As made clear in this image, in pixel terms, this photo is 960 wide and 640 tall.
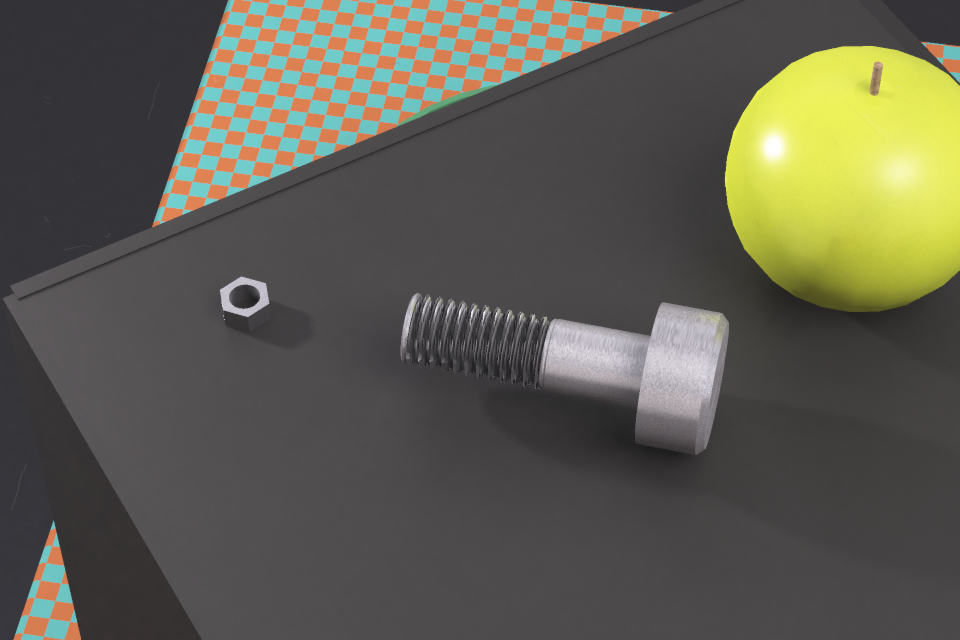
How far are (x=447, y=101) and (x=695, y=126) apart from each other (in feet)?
1.30

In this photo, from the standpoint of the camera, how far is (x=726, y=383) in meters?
0.71

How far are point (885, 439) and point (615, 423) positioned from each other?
0.07m

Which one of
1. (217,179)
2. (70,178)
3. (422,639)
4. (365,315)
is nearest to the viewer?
(422,639)

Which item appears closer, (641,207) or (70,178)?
(641,207)

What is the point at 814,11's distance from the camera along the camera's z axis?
2.642 feet

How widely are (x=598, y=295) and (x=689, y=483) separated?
6.8 cm

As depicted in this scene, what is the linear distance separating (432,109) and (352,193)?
0.41m

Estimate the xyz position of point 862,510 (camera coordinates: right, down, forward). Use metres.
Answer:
(0.100, 0.050, 0.688)

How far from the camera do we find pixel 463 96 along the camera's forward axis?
1165 millimetres

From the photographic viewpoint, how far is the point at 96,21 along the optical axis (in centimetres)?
213.0

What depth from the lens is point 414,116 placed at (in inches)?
45.57

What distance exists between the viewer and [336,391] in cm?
71.4

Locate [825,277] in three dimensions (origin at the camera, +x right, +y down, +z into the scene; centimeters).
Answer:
(9.2, -1.1, 69.5)

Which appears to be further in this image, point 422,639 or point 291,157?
point 291,157

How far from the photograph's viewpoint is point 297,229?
0.75 metres

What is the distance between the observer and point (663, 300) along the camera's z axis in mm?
733
